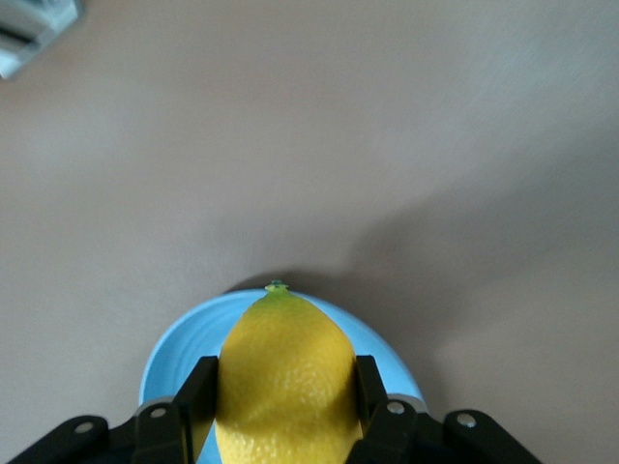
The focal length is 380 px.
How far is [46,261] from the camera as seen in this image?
0.929ft

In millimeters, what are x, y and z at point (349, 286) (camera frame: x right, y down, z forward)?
(24, 34, 239)

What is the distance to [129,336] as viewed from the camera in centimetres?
27.8

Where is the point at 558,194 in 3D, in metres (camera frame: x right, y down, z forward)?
(0.137, -0.022, 0.207)

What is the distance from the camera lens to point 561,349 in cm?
21.9

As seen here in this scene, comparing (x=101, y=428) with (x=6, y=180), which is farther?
(x=6, y=180)

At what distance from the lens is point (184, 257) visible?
0.849 ft

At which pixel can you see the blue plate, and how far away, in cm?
(183,338), 24.4 cm

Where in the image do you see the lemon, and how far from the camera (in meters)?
(283, 372), 0.124 meters

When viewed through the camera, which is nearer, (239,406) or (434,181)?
(239,406)

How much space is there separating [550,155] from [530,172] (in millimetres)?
14

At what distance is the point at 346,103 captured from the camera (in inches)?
8.75

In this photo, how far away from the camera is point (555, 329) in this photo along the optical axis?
218 mm

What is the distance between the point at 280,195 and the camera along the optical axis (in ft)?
0.783

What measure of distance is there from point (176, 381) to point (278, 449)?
0.162 meters

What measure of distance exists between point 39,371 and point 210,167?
227mm

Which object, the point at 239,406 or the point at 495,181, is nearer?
the point at 239,406

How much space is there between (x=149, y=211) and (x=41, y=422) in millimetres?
213

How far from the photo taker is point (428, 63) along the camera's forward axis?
21.0cm
